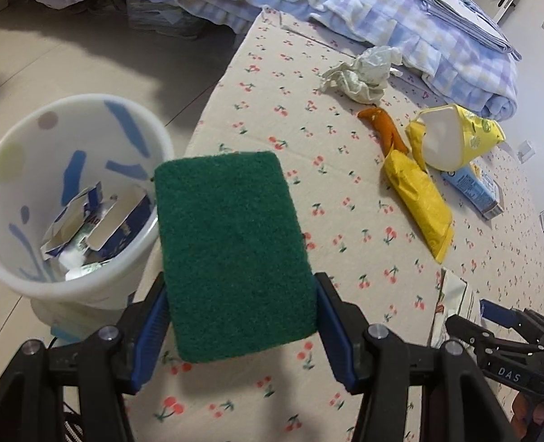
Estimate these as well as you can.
closer: the point at (20,96) or the point at (169,248) = point at (169,248)
the point at (461,98) camera range (centimeters) = 37.9
the point at (390,157) distance to camera (centimeters) = 25.9
distance camera to the point at (361,247) (centimeters) = 21.7
